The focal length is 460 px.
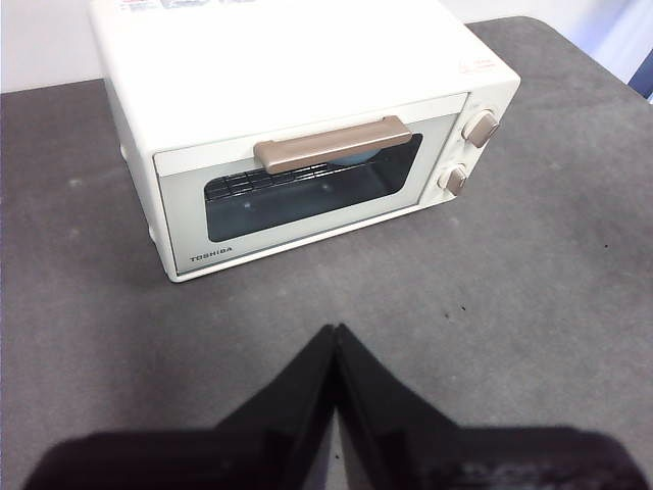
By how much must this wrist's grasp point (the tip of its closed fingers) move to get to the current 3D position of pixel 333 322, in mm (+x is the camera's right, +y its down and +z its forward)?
(-1, 55, 364)

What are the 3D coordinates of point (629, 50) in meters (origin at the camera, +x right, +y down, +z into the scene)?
(0.793, -0.525, 1.247)

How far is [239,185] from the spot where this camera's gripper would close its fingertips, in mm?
292

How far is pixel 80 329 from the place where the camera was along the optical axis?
450 millimetres

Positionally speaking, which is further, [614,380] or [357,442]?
[614,380]

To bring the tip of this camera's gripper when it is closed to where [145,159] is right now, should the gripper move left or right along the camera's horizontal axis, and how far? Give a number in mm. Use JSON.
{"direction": "left", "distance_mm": 136}

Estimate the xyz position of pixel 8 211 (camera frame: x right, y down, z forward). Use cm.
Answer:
(-36.2, -3.8, 51.8)

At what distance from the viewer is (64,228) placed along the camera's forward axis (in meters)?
0.516

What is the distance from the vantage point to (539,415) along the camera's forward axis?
0.467 meters

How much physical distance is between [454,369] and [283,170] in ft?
0.910

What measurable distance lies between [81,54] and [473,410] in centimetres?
65.3

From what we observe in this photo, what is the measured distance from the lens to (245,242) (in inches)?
18.56

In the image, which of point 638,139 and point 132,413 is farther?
point 638,139

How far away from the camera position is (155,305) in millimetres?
477

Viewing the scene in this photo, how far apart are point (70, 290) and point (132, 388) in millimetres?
128

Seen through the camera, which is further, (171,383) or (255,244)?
(255,244)

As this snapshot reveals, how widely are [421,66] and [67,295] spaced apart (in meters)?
0.415

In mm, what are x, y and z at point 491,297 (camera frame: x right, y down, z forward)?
(185, 61, 547)

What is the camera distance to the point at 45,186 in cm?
54.6

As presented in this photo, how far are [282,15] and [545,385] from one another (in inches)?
18.14

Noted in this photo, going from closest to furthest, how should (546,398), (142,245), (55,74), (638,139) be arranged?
(546,398) → (142,245) → (55,74) → (638,139)

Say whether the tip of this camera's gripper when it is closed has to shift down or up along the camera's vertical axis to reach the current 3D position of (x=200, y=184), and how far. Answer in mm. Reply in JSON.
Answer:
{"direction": "up", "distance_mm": 77}

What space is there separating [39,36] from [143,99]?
1.153 feet

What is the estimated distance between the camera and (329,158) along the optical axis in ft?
1.257

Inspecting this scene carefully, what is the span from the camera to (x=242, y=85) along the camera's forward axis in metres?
0.381

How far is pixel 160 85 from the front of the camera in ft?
1.199

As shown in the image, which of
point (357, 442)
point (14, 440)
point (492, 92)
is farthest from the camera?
point (492, 92)
